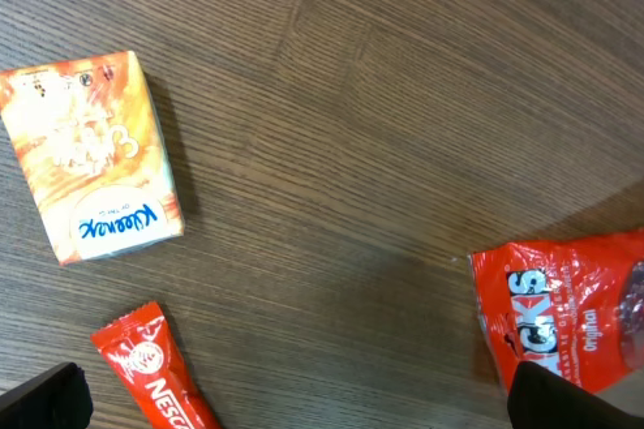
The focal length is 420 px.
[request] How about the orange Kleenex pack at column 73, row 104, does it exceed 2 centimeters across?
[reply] yep
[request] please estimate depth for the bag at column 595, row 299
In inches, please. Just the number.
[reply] 9.0
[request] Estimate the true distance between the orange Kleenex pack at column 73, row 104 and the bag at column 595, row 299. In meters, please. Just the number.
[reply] 0.269
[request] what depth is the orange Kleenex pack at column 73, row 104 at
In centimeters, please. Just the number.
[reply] 15.6
